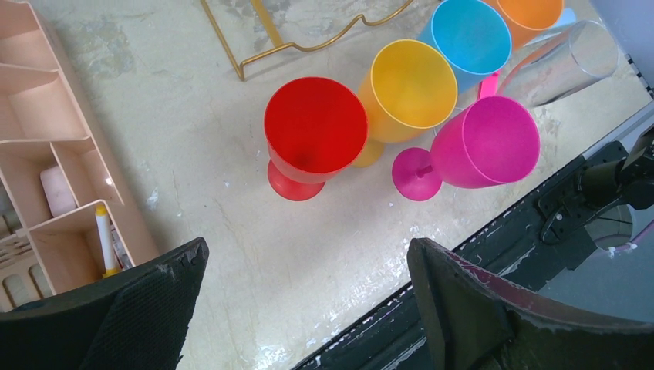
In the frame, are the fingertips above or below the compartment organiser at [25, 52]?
Below
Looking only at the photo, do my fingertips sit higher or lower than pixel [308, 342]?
Higher
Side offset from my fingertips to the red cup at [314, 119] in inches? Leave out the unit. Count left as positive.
+0.4
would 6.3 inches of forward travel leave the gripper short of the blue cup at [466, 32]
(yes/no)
Yes
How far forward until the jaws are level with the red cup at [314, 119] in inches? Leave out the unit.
7.2
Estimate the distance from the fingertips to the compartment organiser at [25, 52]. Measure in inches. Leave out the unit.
17.6
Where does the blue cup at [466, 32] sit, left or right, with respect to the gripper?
right
